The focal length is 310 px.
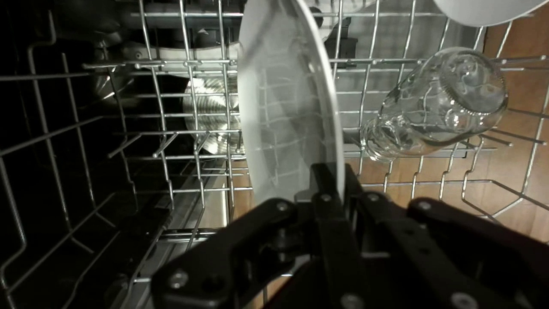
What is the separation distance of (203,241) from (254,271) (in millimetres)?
24

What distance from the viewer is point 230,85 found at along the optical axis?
38.5cm

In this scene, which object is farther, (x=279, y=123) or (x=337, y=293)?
(x=279, y=123)

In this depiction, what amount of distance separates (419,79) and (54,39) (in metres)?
0.314

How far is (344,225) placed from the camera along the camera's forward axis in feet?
0.335

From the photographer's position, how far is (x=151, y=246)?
34.3cm

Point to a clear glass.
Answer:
(433, 103)

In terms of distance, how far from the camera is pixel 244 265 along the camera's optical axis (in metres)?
0.101

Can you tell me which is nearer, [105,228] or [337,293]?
[337,293]

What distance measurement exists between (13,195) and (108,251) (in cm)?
10.6

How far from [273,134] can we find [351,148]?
8.56 inches

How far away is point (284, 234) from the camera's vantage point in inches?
4.70

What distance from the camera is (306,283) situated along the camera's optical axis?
0.280 feet

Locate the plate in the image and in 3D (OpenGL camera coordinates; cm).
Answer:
(285, 107), at (0.6, 3.4, -22.8)

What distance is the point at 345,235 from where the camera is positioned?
0.317ft

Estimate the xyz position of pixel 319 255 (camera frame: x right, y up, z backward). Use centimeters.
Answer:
(1.2, -2.9, -9.0)

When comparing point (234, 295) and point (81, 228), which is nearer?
point (234, 295)

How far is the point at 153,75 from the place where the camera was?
0.355 meters

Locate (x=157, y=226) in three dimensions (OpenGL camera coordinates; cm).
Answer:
(-14.4, -8.6, -37.9)
